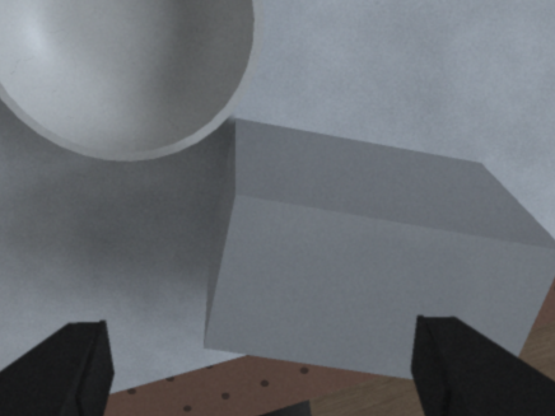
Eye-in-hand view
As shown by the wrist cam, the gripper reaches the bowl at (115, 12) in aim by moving up.
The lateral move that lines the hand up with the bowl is 4.7 cm left.
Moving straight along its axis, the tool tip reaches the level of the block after 5.4 cm.
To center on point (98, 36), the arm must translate left.
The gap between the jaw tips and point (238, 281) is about 5.8 cm.
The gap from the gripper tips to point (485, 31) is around 14.9 cm.
